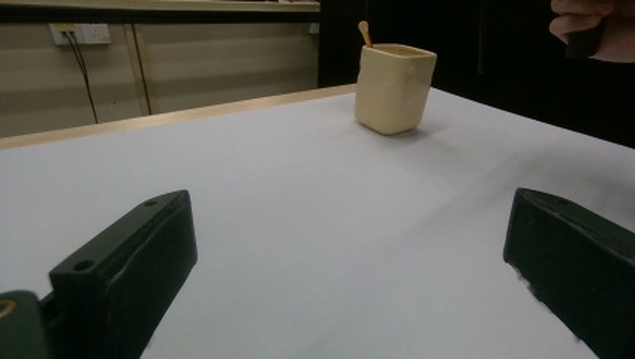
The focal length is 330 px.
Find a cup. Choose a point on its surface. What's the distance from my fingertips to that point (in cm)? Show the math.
Where the fingertips would meet: at (345, 201), depth ≈ 11.4 cm
Cup: at (393, 89), depth ≈ 42.3 cm
Forward = object depth − fingertip depth = 42.3 − 11.4 = 30.9 cm
Right of the fingertips ≈ 8.8 cm
Down from the fingertips ≈ -12.6 cm
Distance = √(forward² + right² + down²) = √(30.9² + 8.8² + (-12.6)²) = 34.5 cm
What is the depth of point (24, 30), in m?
1.071
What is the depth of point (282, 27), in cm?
169.6
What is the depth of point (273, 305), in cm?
21.2
